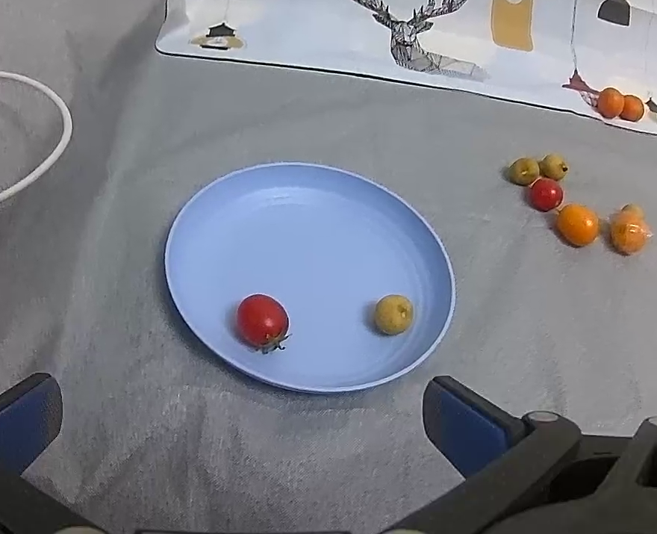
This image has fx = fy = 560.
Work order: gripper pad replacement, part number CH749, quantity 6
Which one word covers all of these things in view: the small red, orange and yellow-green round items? Fruit
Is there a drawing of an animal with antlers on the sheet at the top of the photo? Yes, the sheet shows a deer with antlers.
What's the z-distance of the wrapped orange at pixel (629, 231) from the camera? Approx. 45.9 cm
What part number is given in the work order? The part number is CH749.
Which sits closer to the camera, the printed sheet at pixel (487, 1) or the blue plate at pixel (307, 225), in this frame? The blue plate
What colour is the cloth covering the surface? Grey
